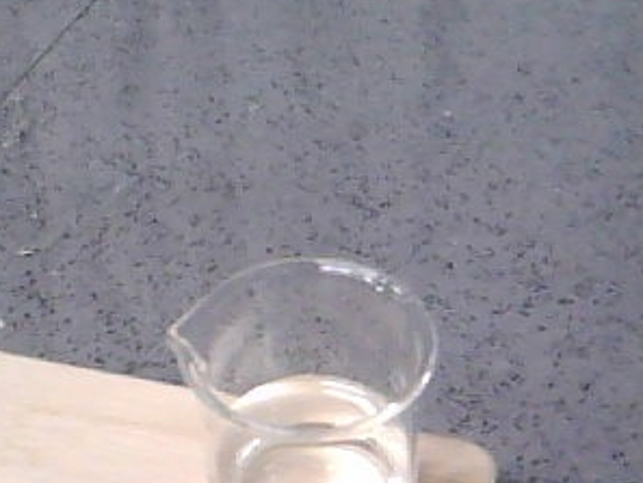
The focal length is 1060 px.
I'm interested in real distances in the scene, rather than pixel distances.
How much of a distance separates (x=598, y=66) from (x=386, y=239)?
147 mm

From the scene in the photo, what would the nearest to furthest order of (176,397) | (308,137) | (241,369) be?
(241,369)
(176,397)
(308,137)

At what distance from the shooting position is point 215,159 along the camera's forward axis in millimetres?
394

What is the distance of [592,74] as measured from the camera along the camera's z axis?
43.9cm

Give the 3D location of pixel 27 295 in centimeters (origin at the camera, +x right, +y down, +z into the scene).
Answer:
(-9.3, 1.7, 33.1)

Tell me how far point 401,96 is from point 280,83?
50 mm

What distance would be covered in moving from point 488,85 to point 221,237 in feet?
0.464

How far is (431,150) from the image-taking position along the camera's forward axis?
1.300 feet

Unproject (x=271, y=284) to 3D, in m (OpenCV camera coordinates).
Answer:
(-0.010, 0.009, 0.213)

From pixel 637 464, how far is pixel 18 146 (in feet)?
0.828

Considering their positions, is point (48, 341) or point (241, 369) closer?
point (241, 369)

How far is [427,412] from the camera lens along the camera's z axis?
11.38 inches

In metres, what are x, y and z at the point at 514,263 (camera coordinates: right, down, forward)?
(0.062, 0.007, 0.342)

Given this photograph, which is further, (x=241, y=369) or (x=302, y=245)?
(x=302, y=245)

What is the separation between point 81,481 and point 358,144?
0.193m

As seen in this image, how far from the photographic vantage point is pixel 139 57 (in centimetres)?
45.7

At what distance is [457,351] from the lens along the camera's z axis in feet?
1.011

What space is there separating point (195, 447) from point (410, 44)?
0.257 metres

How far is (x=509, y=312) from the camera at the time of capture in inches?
12.70

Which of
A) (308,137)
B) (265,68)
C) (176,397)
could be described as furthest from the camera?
(265,68)

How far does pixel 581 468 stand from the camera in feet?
0.892

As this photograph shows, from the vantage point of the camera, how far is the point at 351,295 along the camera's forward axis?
21.1 cm

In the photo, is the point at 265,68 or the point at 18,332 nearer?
the point at 18,332
